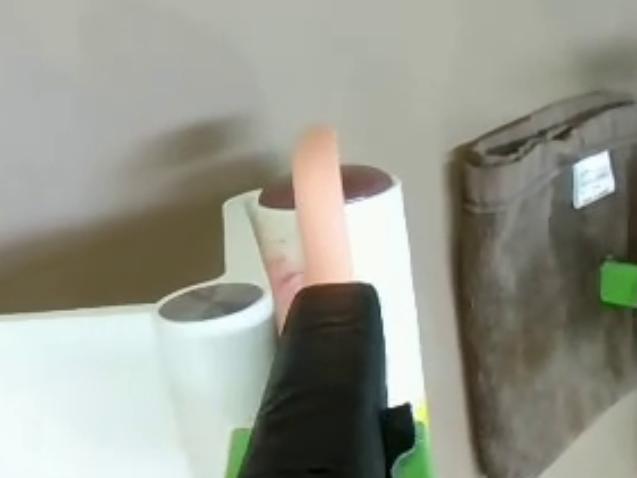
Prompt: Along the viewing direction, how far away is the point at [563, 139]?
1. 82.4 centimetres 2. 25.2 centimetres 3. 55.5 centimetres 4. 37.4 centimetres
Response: 4

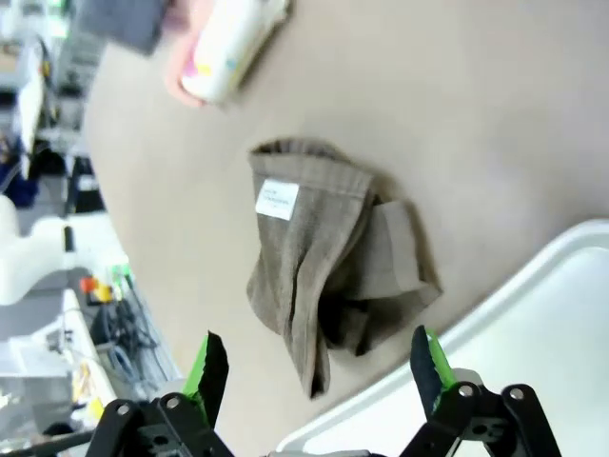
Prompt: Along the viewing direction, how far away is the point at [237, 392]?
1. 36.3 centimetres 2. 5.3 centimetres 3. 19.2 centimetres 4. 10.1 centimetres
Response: 1

